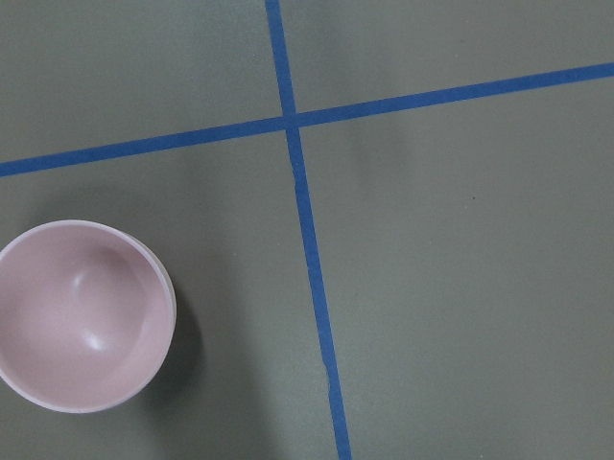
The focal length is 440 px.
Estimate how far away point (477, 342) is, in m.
0.339
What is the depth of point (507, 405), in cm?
34.1
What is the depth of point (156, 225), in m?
0.331
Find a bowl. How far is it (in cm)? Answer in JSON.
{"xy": [82, 316], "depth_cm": 32.3}
